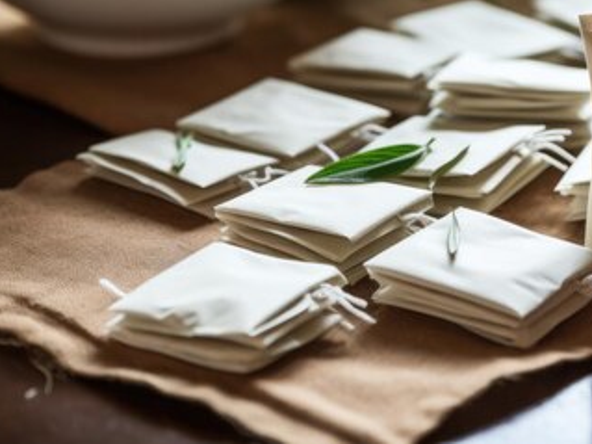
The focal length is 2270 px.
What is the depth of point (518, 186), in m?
0.750
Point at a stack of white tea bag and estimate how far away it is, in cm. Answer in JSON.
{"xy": [232, 309], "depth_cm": 64.7}
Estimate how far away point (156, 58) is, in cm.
87.7
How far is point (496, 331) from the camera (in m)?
0.652
